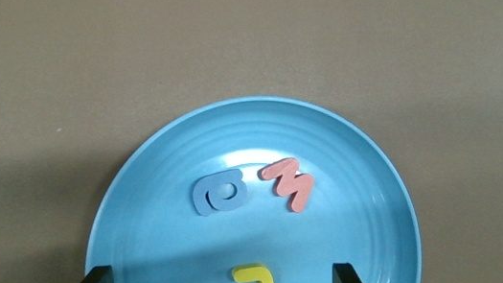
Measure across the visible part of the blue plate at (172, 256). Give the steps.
True size ≈ 19.1 cm
Opposite edges: (92, 229), (417, 229)
Apparent size = 417 - 92 = 325 px
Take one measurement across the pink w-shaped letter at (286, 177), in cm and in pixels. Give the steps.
True size ≈ 3.1 cm
Opposite edges: (273, 163), (307, 198)
Apparent size = √((307 - 273)² + (198 - 163)²) = 49 px
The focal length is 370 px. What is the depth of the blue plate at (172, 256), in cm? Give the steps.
Depth = focal length × true size / apparent size = 370 × 19.1 / 325 = 21.7 cm
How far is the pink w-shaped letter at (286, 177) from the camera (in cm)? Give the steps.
Depth = focal length × true size / apparent size = 370 × 3.1 / 49 = 23.4 cm
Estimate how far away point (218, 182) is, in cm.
22.6
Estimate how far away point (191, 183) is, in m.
0.226
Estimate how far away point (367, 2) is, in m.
0.259
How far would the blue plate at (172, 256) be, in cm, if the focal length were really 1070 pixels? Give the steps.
Depth = focal length × true size / apparent size = 1070 × 19.1 / 325 = 62.9 cm
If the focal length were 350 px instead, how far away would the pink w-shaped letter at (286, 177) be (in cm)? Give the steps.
Depth = focal length × true size / apparent size = 350 × 3.1 / 49 = 22.1 cm
